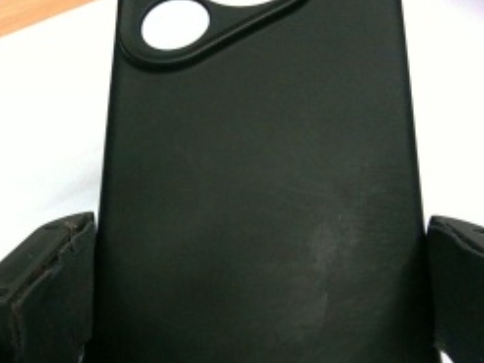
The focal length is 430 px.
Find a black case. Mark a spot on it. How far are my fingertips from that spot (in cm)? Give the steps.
Where the fingertips would meet: at (255, 254), depth ≈ 11.4 cm
Black case: at (261, 358), depth ≈ 8.9 cm
Forward = object depth - fingertip depth = 8.9 - 11.4 = -2.5 cm
Right of the fingertips ≈ -0.1 cm
Down from the fingertips ≈ 2.0 cm
Distance = √(forward² + right² + down²) = √((-2.5)² + (-0.1)² + 2.0²) = 3.2 cm
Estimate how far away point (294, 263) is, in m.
0.093
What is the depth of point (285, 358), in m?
0.088
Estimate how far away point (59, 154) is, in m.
0.236
